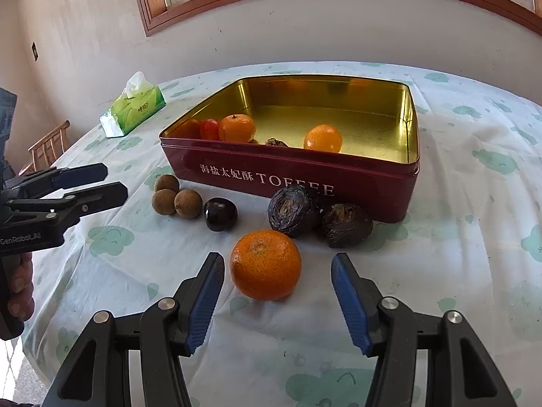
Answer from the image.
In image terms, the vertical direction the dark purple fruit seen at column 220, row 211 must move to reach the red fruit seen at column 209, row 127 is up.
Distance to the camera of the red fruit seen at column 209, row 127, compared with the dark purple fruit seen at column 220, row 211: farther.
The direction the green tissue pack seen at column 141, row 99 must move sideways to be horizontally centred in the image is right.
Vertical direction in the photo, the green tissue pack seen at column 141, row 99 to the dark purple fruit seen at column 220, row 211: down.
